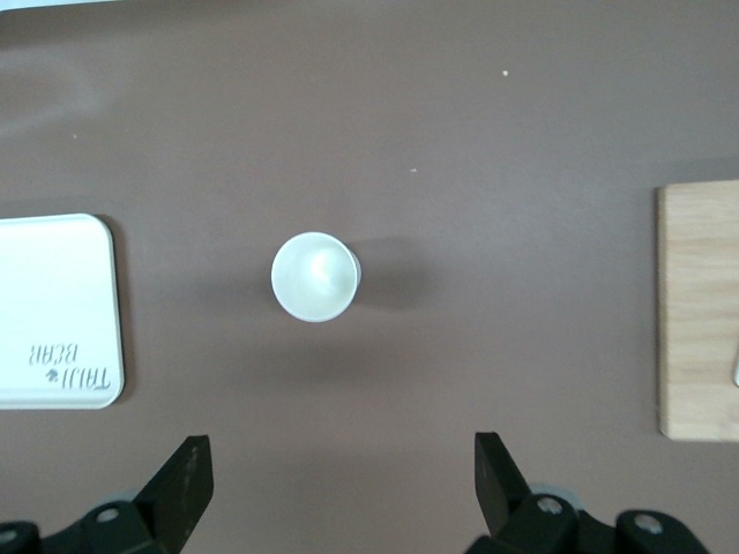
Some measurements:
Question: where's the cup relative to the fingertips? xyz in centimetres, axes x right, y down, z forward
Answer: (-4.4, -6.7, 27.9)

